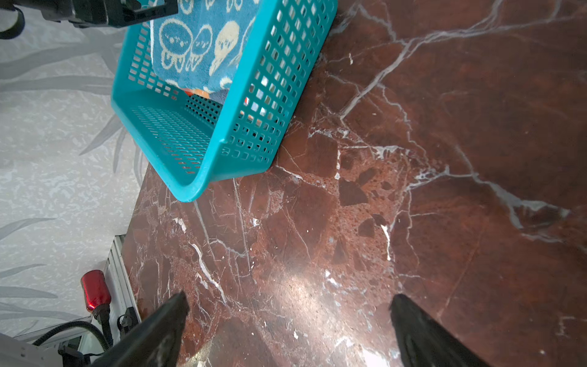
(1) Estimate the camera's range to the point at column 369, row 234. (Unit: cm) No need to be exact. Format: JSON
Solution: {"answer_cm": 18}
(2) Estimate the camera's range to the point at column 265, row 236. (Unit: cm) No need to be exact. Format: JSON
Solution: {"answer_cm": 25}
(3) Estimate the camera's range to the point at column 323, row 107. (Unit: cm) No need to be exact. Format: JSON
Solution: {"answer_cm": 22}
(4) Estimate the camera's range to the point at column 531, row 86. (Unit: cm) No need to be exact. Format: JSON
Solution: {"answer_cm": 13}
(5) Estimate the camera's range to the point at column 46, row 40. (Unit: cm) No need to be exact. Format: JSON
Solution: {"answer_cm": 36}
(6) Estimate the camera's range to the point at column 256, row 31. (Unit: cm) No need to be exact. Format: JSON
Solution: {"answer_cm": 14}
